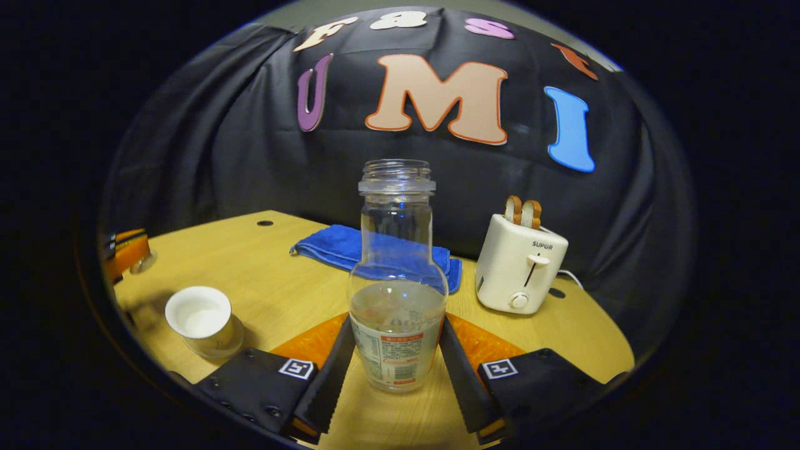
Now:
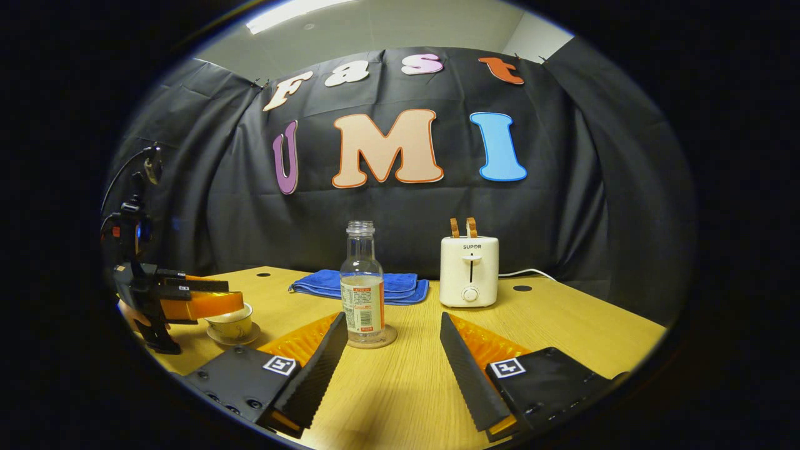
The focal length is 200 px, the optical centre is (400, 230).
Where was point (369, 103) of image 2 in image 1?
[424, 48]
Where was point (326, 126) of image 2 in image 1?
[368, 63]
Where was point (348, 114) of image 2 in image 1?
[397, 53]
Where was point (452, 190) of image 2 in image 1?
[512, 160]
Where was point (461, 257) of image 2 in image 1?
[526, 255]
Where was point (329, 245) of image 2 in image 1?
[349, 193]
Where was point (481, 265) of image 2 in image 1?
[544, 270]
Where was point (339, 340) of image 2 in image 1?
on the gripper
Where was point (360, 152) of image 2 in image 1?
[407, 94]
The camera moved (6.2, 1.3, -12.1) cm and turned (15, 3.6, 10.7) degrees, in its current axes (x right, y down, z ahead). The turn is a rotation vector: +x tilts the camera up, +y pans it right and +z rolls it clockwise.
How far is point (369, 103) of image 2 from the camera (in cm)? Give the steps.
In image 1: (424, 48)
Lens distortion: too large to triangulate
Depth ≈ 63.1 cm
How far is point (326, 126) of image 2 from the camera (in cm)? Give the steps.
In image 1: (368, 63)
Lens distortion: too large to triangulate
Depth ≈ 66.9 cm
